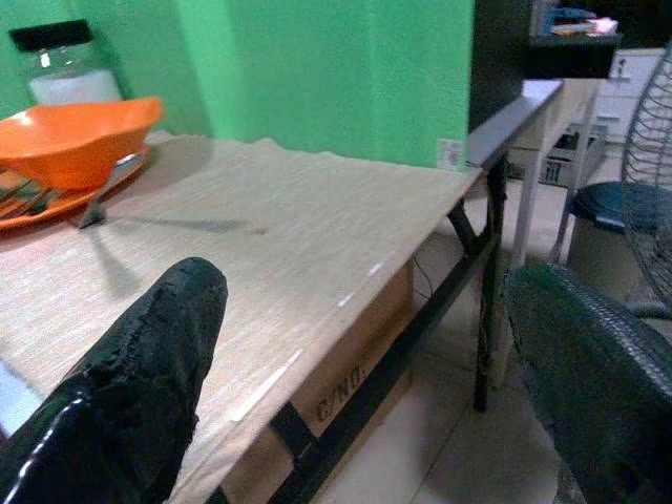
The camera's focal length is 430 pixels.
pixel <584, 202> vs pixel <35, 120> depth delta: 0.423 m
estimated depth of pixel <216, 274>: 0.094 m
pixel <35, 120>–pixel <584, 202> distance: 0.961 m
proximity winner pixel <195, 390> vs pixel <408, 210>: pixel <195, 390>
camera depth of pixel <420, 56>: 0.324 m
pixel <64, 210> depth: 0.381 m
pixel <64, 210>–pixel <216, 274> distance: 0.364 m
